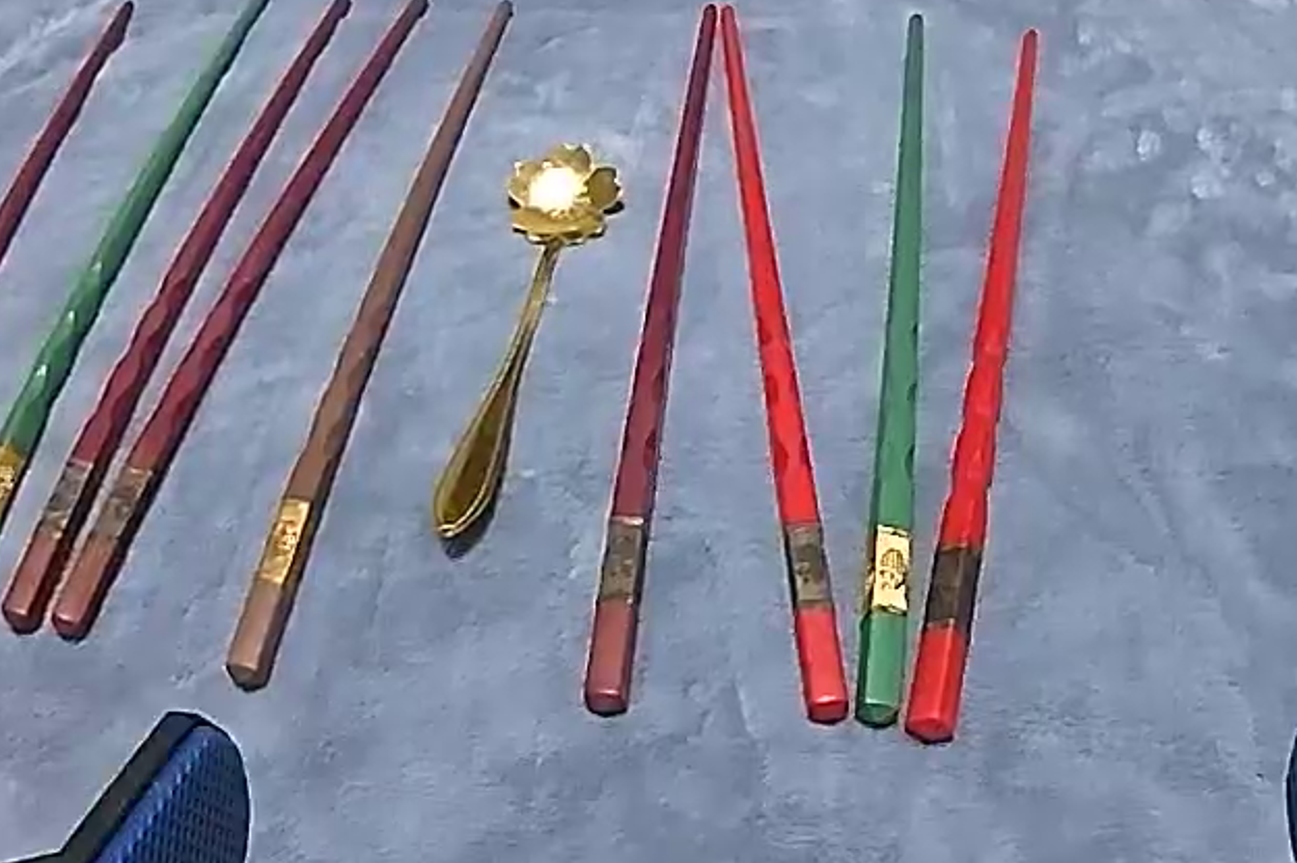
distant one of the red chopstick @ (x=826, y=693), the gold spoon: the gold spoon
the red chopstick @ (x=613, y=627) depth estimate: 8.8 inches
